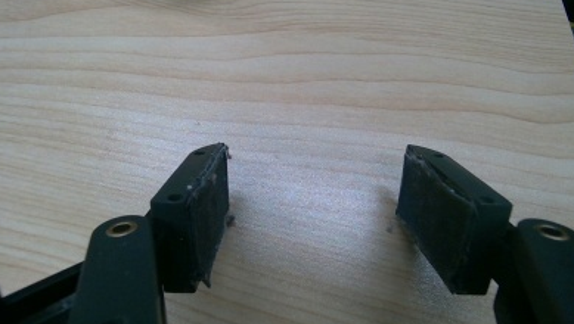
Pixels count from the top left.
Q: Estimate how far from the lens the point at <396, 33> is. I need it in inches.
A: 5.9 inches
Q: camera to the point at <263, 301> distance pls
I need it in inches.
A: 3.7 inches
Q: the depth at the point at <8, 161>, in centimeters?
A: 11.6 centimeters
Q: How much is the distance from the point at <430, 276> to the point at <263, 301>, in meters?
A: 0.051 meters
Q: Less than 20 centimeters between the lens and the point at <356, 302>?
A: yes
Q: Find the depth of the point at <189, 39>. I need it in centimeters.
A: 14.6 centimeters
